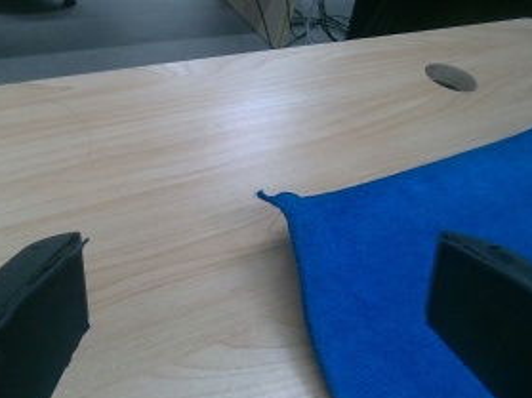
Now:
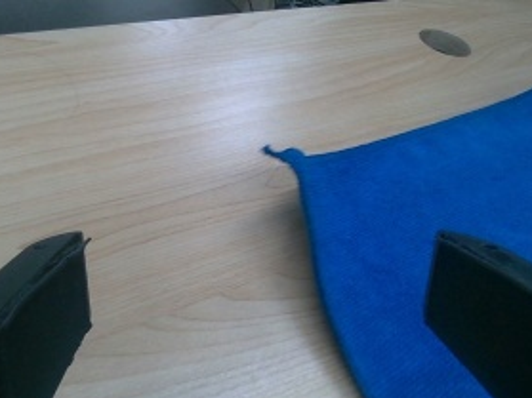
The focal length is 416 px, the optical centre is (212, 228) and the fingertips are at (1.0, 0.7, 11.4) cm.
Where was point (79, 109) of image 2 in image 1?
[92, 155]
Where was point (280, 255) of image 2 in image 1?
[279, 302]
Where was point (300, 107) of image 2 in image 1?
[304, 149]
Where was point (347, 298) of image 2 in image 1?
[337, 332]
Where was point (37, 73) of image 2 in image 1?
[54, 120]
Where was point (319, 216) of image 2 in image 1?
[313, 254]
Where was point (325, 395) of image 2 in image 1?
out of view
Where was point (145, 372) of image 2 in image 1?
out of view
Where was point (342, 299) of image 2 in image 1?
[330, 334]
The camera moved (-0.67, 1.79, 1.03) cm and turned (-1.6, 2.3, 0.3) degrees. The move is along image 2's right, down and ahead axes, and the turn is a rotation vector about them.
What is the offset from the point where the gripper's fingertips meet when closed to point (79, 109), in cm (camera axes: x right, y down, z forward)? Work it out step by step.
Match in image 1: (92, 155)
Lens distortion: small
With the camera's turn undone = (92, 155) rotated by (1.6, -2.3, -0.3) degrees = (73, 143)
Shift in y = 143 - 109 = 34 px
Pixels from centre = 143 - 228 = -85 px
Depth = (focal length × move down - pixels from centre × move ahead) / shift = (416 × 1.79 - (-85) × 1.03) / 34 = (744.64 - (-87.55)) / 34 = 832.19 / 34 = 24.5 cm
Right of the camera = (x - centre x) × depth / focal length = (79 - 212) × 24.5 / 416 = -7.8 cm
Down from the camera = (y - centre y) × depth / focal length = (109 - 228) × 24.5 / 416 = -7.0 cm
From the fingertips = (right, down, depth) - fingertips = (-7.8, -7.0, 24.5) - (1.0, 0.7, 11.4) = (-8.8, -7.7, 13.1) cm
Between the fingers? no
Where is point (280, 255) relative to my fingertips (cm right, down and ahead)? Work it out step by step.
Match in image 1: (279, 302)
Lens distortion: small
With the camera's turn undone = (279, 302) rotated by (1.6, -2.3, -0.3) degrees = (262, 289)
Shift in y = 289 - 255 = 34 px
Pixels from centre = 289 - 228 = 61 px
Depth = (focal length × move down - pixels from centre × move ahead) / shift = (416 × 1.79 - 61 × 1.03) / 34 = (744.64 - 62.83) / 34 = 681.81 / 34 = 20.1 cm
Right of the camera = (x - centre x) × depth / focal length = (280 - 212) × 20.1 / 416 = 3.3 cm
Down from the camera = (y - centre y) × depth / focal length = (255 - 228) × 20.1 / 416 = 1.3 cm
From the fingertips = (right, down, depth) - fingertips = (3.3, 1.3, 20.1) - (1.0, 0.7, 11.4) = (2.3, 0.6, 8.7) cm
Between the fingers? no
